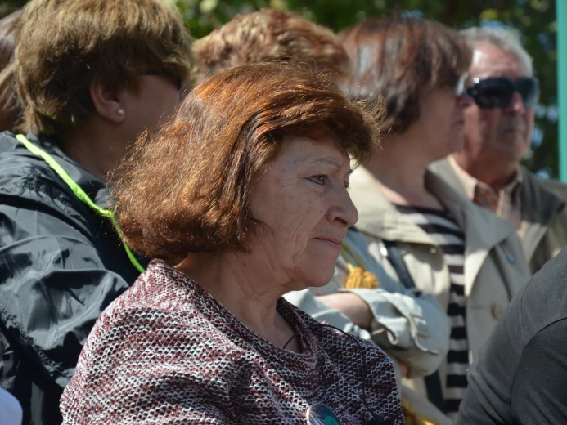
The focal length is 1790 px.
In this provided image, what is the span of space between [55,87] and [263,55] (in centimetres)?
164

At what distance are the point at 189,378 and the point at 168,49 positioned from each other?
2.30 m

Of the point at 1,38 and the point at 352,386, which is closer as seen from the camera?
the point at 352,386

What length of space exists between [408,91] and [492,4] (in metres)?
13.2

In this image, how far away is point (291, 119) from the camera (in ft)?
12.7

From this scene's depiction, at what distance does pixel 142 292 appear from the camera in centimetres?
374

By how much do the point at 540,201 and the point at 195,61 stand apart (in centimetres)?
267

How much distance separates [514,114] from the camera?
9.56 m

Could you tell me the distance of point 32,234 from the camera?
14.5 ft

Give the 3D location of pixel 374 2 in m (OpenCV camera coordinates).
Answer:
(0.86, -1.99, 17.03)

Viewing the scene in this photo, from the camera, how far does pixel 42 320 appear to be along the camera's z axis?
4.17 metres

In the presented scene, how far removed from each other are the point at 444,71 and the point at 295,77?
3478 mm

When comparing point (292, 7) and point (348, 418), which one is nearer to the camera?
point (348, 418)

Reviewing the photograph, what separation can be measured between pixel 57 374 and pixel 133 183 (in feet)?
1.55

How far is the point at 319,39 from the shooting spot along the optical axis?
23.0 ft

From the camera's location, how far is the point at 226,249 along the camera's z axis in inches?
156

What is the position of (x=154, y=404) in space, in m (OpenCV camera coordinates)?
(-0.24, 0.36, 3.36)

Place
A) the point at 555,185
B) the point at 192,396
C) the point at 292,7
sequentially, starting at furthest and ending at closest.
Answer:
the point at 292,7 → the point at 555,185 → the point at 192,396

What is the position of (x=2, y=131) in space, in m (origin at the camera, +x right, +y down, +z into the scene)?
(-0.90, -0.26, 5.75)

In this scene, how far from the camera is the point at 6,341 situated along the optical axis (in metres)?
4.40

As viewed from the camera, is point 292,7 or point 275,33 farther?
point 292,7

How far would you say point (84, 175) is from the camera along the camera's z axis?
4898mm

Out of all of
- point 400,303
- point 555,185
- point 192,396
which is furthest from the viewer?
point 555,185
